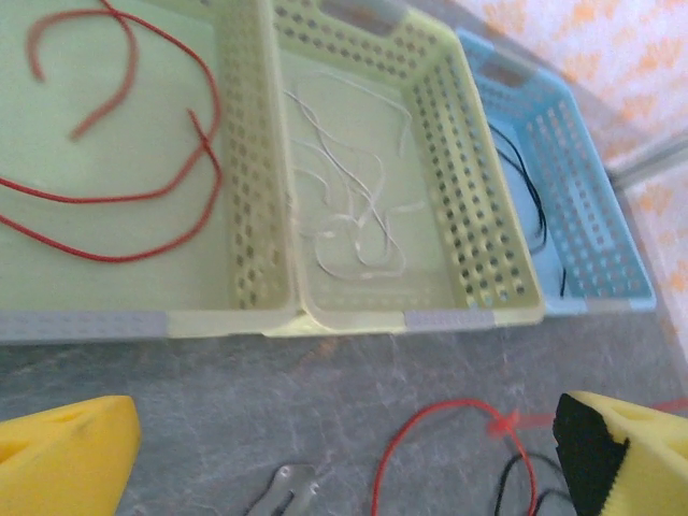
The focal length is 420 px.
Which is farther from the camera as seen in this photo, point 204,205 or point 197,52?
point 197,52

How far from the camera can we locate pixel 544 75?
50.1 cm

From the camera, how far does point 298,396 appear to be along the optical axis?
0.930ft

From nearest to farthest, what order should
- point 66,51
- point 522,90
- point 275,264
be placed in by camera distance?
point 275,264, point 66,51, point 522,90

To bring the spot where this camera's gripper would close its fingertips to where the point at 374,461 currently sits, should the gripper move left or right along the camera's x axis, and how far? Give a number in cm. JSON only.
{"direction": "right", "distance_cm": 2.4}

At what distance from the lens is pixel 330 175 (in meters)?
0.365

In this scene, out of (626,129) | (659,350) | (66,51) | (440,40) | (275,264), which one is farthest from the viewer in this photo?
(626,129)

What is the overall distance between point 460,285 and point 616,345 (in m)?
0.286

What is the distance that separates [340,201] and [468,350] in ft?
0.583

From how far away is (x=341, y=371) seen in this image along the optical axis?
1.008 ft

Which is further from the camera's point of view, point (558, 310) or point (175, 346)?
point (558, 310)

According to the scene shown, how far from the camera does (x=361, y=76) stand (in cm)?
43.7

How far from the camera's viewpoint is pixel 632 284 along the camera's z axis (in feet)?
1.482

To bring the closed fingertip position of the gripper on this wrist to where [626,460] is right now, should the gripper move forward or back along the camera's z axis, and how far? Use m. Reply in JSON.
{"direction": "back", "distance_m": 0.022}

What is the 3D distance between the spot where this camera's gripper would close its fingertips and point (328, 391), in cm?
21.1

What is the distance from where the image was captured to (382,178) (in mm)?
397

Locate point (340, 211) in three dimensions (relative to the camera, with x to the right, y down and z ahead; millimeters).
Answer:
(1, -40, 355)

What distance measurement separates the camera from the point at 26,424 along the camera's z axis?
77mm

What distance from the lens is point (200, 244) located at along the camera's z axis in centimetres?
28.3

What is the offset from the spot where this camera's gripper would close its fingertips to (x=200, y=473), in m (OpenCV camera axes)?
(-0.079, 0.086, 0.143)

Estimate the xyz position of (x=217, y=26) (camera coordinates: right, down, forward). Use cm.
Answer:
(-10.2, -19.6, 35.3)

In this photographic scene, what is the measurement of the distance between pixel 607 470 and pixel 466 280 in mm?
310

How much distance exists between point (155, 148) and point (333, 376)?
0.202 m

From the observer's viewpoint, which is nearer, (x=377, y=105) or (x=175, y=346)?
(x=175, y=346)

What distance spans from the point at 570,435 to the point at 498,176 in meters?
0.303

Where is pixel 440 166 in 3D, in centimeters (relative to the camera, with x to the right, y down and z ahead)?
(9.9, -9.1, 41.4)

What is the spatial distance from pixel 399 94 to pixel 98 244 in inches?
13.54
